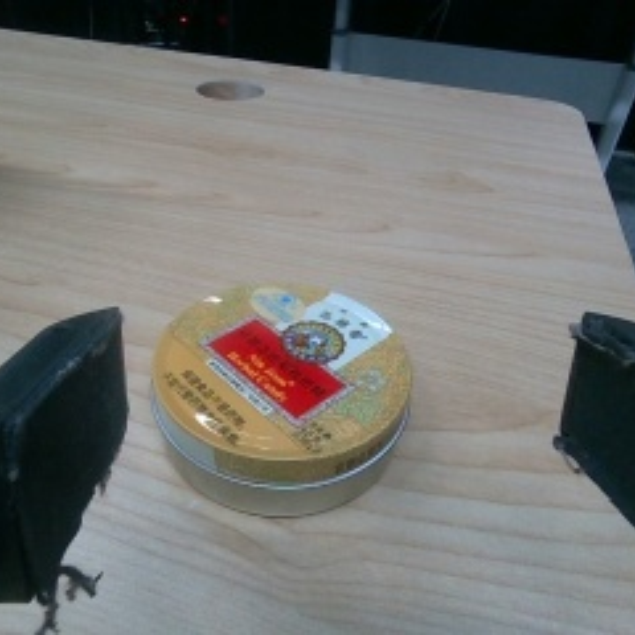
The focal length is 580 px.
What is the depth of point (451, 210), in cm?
28.4
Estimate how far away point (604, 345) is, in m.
0.085
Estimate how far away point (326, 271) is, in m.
0.235
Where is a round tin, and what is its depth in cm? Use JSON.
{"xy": [281, 371], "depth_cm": 15.2}
